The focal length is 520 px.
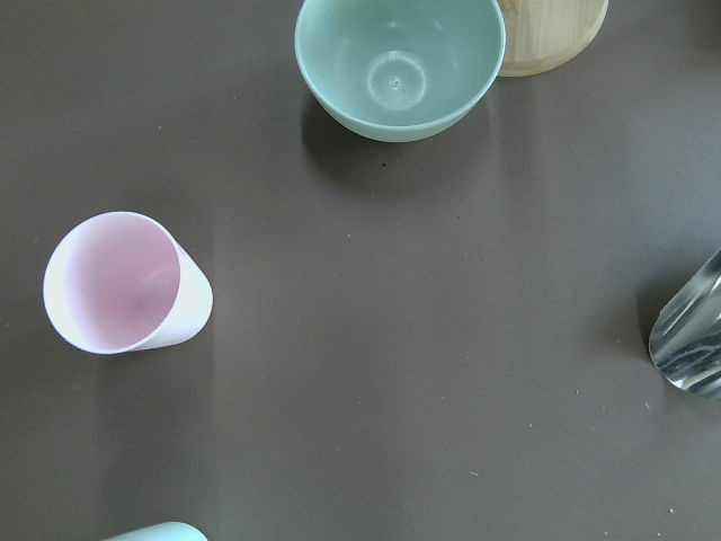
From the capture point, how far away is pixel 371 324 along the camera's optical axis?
1.147ft

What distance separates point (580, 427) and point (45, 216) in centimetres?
39.6

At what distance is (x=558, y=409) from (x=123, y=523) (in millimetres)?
285

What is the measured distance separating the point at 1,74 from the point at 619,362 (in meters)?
0.499

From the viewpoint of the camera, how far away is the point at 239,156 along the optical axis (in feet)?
1.247

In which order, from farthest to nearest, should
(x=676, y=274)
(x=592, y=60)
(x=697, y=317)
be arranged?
1. (x=592, y=60)
2. (x=676, y=274)
3. (x=697, y=317)

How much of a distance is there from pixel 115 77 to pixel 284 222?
0.586 ft

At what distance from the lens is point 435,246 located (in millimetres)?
360

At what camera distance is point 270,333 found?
1.152 ft

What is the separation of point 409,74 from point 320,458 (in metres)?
0.272

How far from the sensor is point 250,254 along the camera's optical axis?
36.4 cm

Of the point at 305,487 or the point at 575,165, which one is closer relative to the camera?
the point at 305,487

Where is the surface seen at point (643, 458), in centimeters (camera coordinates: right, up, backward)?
(17.6, -11.9, -32.5)

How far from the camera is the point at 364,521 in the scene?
32.4 cm

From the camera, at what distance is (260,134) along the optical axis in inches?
15.08

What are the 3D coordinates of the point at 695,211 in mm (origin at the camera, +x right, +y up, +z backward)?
(230, 40, -358)

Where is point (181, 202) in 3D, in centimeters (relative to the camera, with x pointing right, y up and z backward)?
(-12.9, 4.8, -37.4)

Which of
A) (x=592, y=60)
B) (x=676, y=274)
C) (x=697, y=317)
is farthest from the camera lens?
(x=592, y=60)

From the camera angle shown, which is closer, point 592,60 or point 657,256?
point 657,256

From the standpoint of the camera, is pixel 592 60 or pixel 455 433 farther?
pixel 592 60

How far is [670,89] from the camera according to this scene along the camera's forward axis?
378mm

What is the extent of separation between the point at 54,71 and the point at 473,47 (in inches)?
12.47

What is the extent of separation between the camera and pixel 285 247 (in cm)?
36.4
